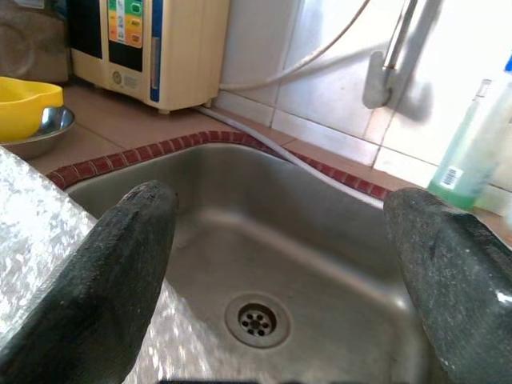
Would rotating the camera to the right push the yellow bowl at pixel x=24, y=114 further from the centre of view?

Yes.

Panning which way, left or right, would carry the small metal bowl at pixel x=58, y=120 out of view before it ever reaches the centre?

Right.

